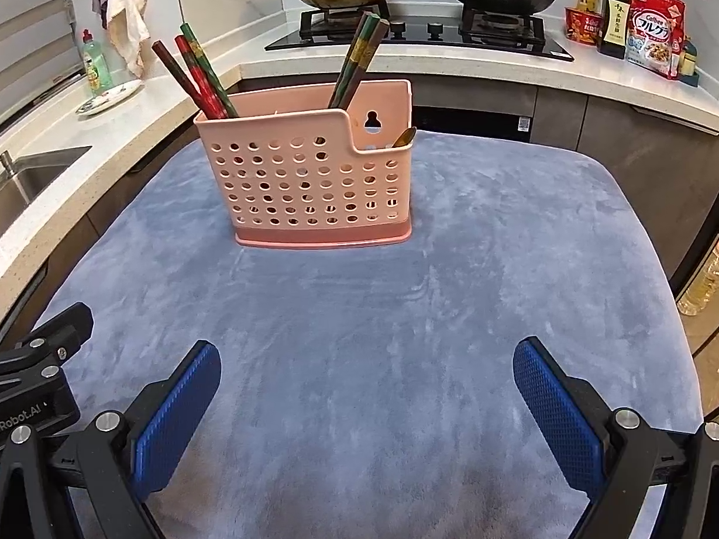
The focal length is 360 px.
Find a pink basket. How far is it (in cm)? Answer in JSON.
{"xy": [301, 170], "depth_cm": 30.5}
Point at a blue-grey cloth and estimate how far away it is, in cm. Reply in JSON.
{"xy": [366, 458], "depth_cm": 21.4}
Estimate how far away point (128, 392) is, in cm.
24.5
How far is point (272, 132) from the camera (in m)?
0.27
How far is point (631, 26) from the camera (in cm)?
68.8
